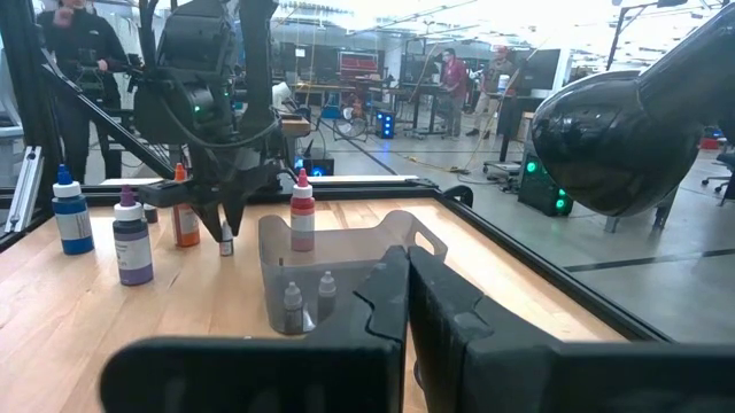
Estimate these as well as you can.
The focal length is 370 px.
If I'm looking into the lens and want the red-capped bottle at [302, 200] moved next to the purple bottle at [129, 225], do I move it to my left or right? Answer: Right
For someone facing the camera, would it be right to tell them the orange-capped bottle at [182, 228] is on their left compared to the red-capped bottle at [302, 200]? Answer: No
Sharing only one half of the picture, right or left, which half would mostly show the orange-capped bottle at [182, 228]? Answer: Left
